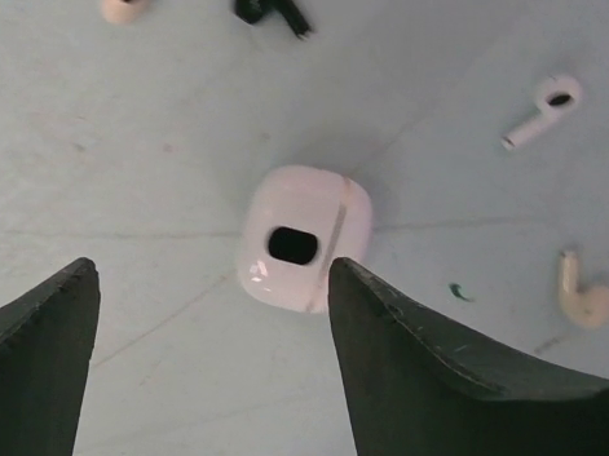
I need the actual distance from pixel 343,423 to pixel 488,342, not the on-screen one. -> 6.7in.
Which is further into the scene, pixel 371,349 or pixel 344,40? -> Pixel 344,40.
Report the depth value at pixel 343,423. -> 9.8in.
Estimate how far pixel 552,211 lies from pixel 604,426 in the physical scene. -> 8.0in.
How far into the scene is pixel 489,9, counting from the camera? -> 8.3in.
Distance from camera to pixel 552,211 minus distance to pixel 604,426: what is it? -> 7.4in.
How far is pixel 488,342 from me, looking through this camera? -> 3.7in.
